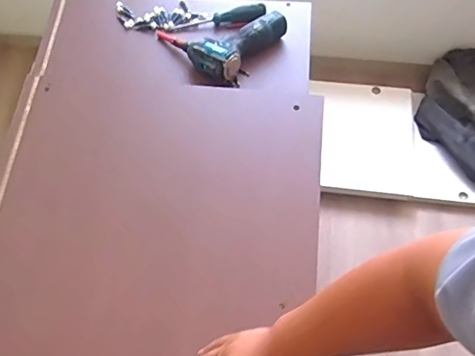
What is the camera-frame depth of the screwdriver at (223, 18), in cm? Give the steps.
Opposite edges: (169, 32), (266, 9)
Real size across the line of sight ~ 21.2 cm
Size in the image = sqrt((266 - 169)**2 + (32 - 9)**2) = 100 px
Focal length ~ 450 px
Depth = focal length * real size / size in the image = 450 * 21.2 / 100 = 95.4 cm
